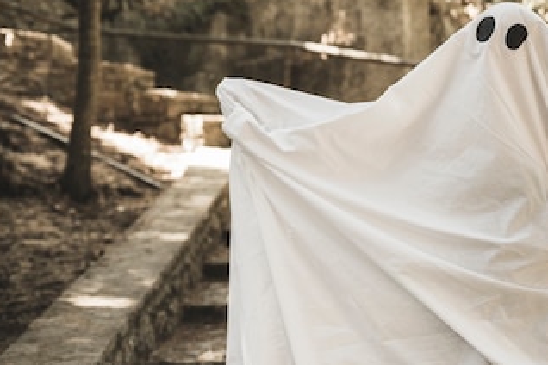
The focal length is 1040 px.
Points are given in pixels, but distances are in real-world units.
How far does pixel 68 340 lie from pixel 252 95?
4.76ft

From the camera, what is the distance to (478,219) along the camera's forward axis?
3382 millimetres

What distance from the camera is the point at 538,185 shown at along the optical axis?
327 centimetres

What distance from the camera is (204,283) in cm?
688

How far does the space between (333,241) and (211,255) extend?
356cm

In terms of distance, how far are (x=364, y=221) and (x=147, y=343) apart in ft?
6.94

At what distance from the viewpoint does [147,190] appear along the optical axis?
933cm

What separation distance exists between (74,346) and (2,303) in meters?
1.77

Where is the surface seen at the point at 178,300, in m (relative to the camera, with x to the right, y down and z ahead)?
(-0.57, 0.70, 6.19)

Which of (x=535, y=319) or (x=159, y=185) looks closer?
(x=535, y=319)

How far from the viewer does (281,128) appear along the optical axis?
13.4 ft

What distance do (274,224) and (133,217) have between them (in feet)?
15.3

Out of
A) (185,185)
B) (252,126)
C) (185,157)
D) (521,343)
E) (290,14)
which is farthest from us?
(290,14)

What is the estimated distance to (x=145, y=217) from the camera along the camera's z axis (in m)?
7.25

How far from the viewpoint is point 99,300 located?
212 inches

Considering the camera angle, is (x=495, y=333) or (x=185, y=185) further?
(x=185, y=185)

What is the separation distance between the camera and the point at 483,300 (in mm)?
3336

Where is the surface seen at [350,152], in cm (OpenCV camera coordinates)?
(28, -11, 384)

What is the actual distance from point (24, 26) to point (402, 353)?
11.1 meters

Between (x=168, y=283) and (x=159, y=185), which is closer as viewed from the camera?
(x=168, y=283)

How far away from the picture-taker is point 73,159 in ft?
28.0

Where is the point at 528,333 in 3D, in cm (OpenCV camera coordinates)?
(79, 47, 329)

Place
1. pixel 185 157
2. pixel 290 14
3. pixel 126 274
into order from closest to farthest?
1. pixel 126 274
2. pixel 185 157
3. pixel 290 14
